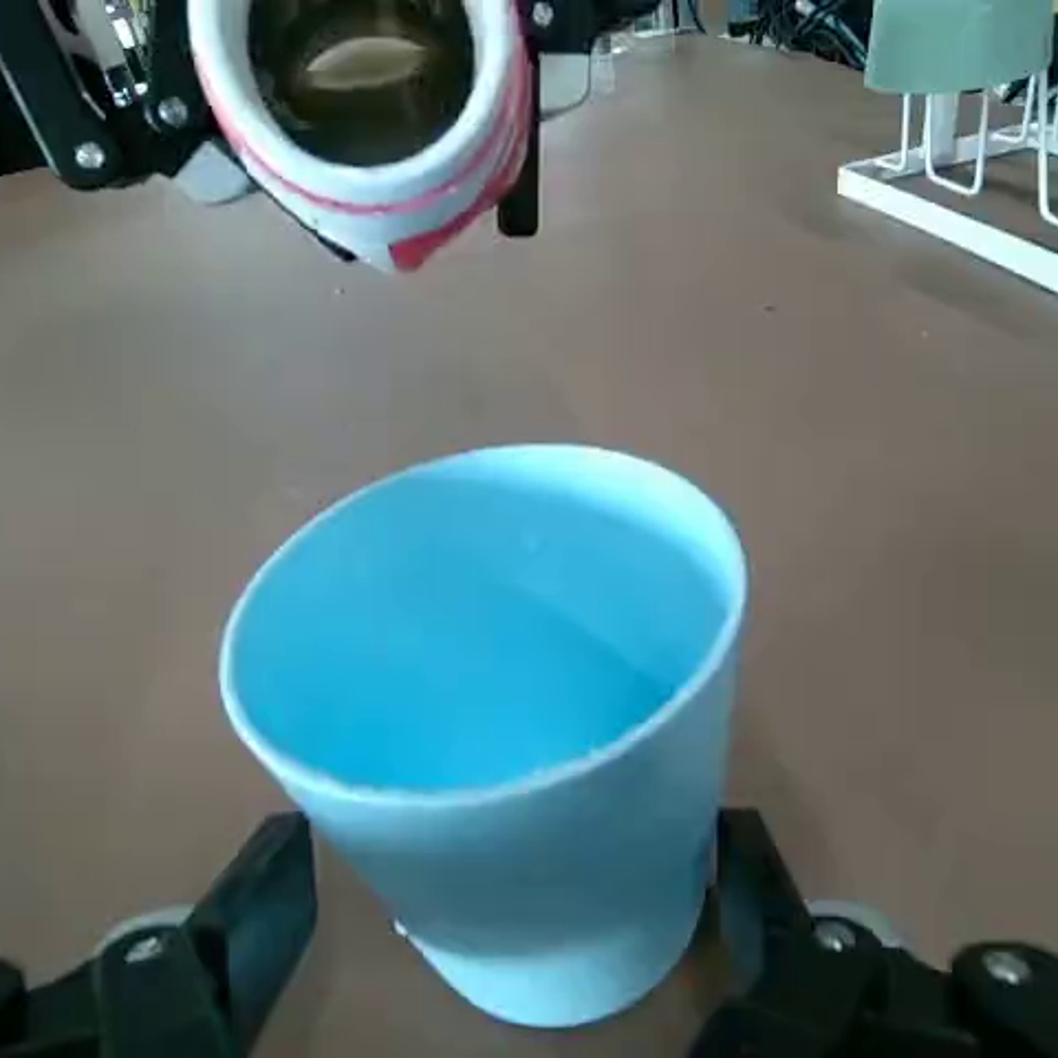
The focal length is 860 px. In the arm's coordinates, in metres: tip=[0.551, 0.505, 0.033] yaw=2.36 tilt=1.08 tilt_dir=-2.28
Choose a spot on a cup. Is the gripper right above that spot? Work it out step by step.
Cup: at (501, 708)
Going straight down, the gripper lands at: (544, 911)
Error right in the picture ≈ -0.004 m
Error up in the picture ≈ 0.024 m
Picture right, in the arm's axes = (cos(yaw), sin(yaw)) = (cos(2.36), sin(2.36)) = (-0.710, 0.704)
Picture up, in the arm's axes = (-sin(yaw), cos(yaw)) = (-0.704, -0.710)
Move = error right × picture right + error up × picture up = -0.004 × (-0.710, 0.704) + 0.024 × (-0.704, -0.710) = (-0.014, -0.020) m
New position = tip + move = (0.551, 0.505) + (-0.014, -0.020) = (0.537, 0.485) m
Distance to move = √((-0.014)² + (-0.020)²) = 0.024 m
Lined up (within 0.02 m)? 0.024 ≥ 0.02, so no
